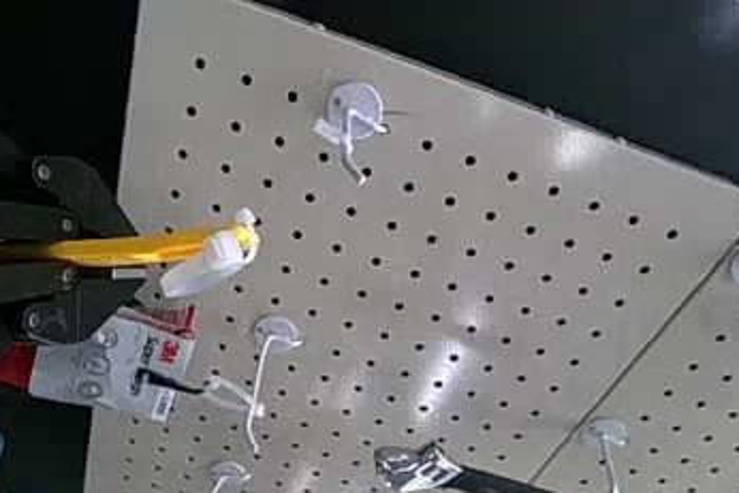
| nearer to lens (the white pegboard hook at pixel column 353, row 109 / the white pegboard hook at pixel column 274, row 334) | The white pegboard hook at pixel column 353, row 109. |
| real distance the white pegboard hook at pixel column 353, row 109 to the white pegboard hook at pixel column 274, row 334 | 178 mm. |
